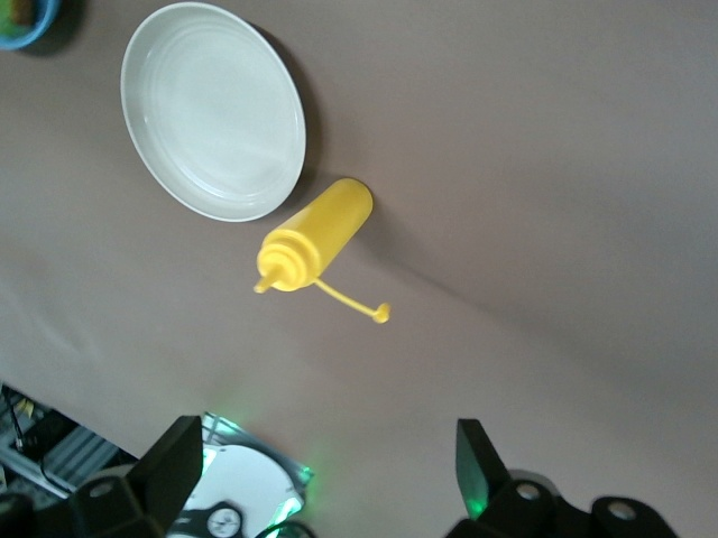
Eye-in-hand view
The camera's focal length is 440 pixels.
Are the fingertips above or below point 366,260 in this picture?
In the picture, the fingertips are below point 366,260.
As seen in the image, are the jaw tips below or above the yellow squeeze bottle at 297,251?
The jaw tips appear below the yellow squeeze bottle at 297,251 in the image.
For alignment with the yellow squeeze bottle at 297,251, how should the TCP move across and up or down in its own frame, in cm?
Go 3.1 cm to the left and 5.7 cm up.
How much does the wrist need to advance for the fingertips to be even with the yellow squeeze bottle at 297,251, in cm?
It's 13.8 cm.
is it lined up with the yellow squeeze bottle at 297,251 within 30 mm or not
no
